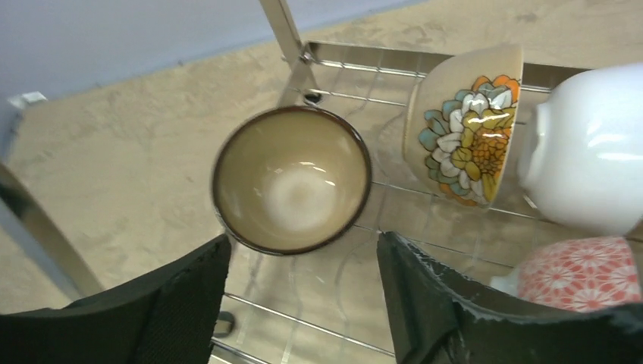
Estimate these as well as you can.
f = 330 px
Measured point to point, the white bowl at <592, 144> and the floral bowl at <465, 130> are 6.7 centimeters apart.
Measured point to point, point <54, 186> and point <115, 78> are 17.9 centimeters apart.
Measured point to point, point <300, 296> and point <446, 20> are 36.3 centimeters apart.
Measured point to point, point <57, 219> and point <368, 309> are 38.3 centimeters apart.
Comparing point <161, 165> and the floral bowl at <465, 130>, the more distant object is point <161, 165>.
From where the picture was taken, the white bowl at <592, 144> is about 17.5 centimeters away.
